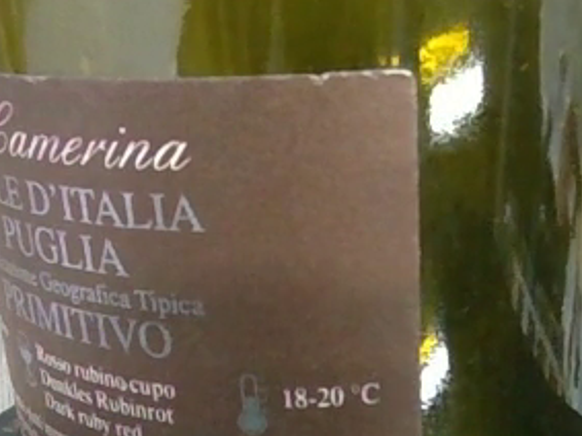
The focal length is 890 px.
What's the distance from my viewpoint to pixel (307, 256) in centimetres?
7.0 centimeters
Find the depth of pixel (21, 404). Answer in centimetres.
9.3 centimeters
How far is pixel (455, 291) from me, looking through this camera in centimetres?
7.4 centimeters
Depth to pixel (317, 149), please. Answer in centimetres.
6.9 centimeters
